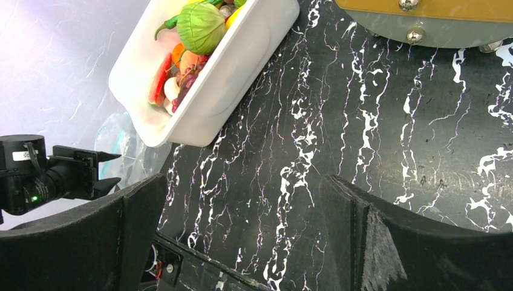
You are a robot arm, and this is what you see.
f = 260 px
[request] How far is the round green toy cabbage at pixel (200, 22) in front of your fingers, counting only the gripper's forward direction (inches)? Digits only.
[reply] 16.0
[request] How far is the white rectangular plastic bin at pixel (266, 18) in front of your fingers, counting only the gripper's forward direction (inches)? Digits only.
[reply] 15.7
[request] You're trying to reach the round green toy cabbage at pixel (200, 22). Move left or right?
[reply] left
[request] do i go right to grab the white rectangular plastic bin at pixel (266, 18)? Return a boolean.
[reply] True
